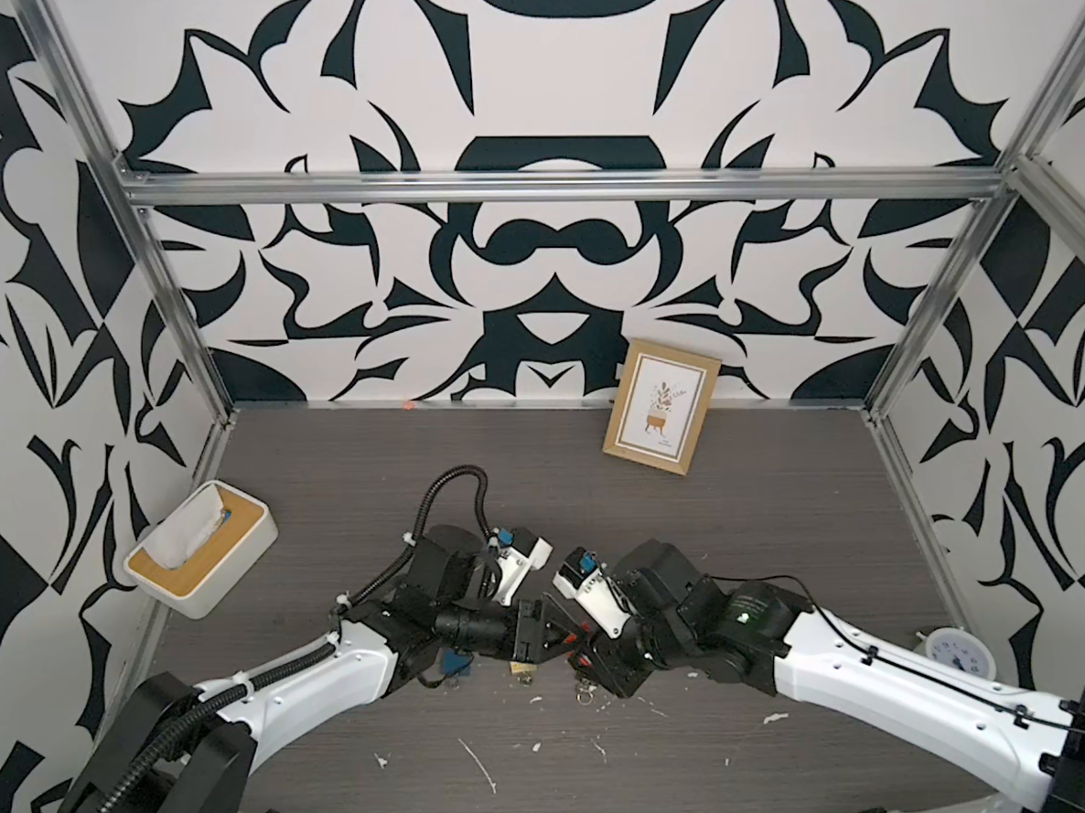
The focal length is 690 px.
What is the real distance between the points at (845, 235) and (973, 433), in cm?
35.4
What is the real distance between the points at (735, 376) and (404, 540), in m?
0.810
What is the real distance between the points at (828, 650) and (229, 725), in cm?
43.0
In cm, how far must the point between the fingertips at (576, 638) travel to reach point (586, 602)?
10.0
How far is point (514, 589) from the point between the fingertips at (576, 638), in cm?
10.7
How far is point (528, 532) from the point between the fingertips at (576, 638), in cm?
13.5
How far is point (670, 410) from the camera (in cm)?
111.6
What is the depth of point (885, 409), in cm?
126.8
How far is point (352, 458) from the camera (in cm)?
119.4
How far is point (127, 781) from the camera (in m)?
0.397
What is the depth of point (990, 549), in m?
0.983
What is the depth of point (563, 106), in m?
0.894
